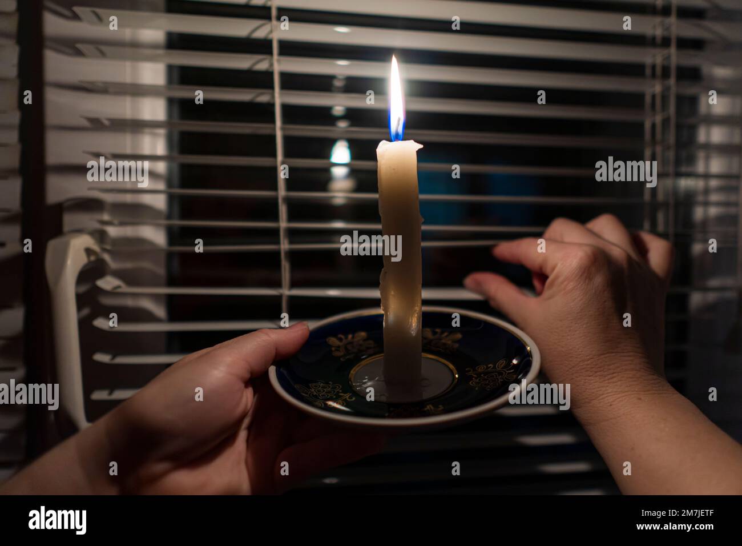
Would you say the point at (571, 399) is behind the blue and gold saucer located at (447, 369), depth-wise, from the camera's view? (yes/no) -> Yes.
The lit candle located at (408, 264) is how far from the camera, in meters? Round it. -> 0.24 meters.
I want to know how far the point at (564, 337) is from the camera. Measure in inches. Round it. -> 13 inches.
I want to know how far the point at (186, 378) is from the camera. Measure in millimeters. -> 273 millimeters.
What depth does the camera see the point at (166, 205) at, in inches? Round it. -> 15 inches.
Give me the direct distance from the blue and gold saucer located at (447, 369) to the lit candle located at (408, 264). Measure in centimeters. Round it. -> 7 centimeters.
